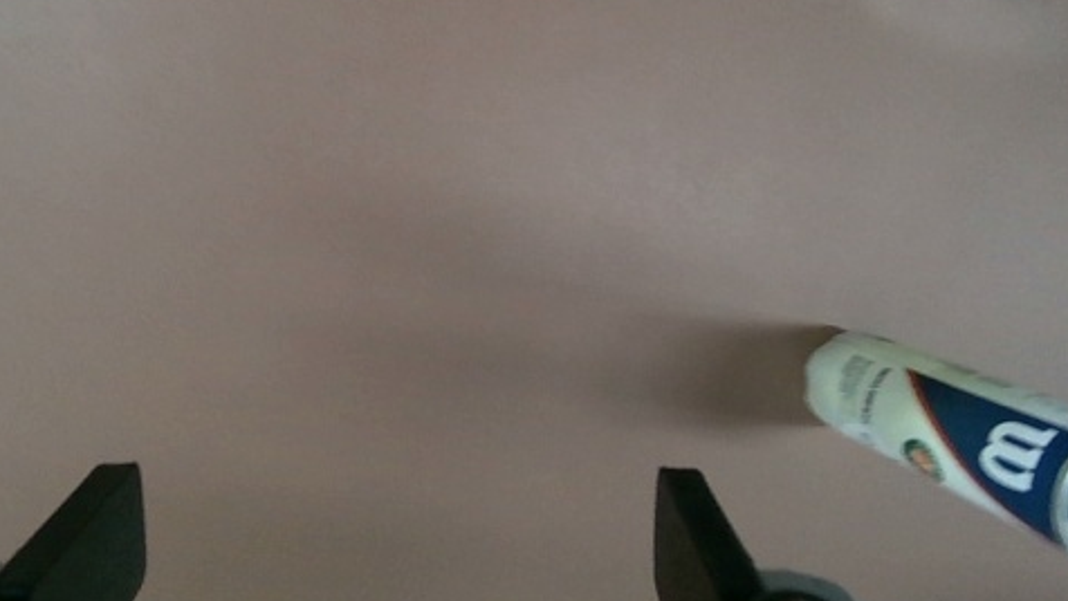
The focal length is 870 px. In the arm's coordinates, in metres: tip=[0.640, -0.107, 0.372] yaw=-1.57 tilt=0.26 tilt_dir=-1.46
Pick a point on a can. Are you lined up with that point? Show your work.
Can: pixel (1062, 472)
Spot straight below the gripper: (280, 260)
Offset right in the picture ≈ 0.371 m
Offset up in the picture ≈ -0.100 m
Picture right, in the arm's axes = (cos(yaw), sin(yaw)) = (cos(-1.57), sin(-1.57)) = (0.001, -1.000)
Picture up, in the arm's axes = (-sin(yaw), cos(yaw)) = (1.000, 0.001)
Move = offset right × picture right + offset up × picture up = 0.371 × (0.001, -1.000) + (-0.100) × (1.000, 0.001) = (-0.100, -0.371) m
Goal = tip + move = (0.640, -0.107) + (-0.100, -0.371) = (0.540, -0.478) m
Length of the move = √((-0.100)² + (-0.371)²) = 0.384 m
Lined up (within 0.02 m)? 0.384 ≥ 0.02, so no
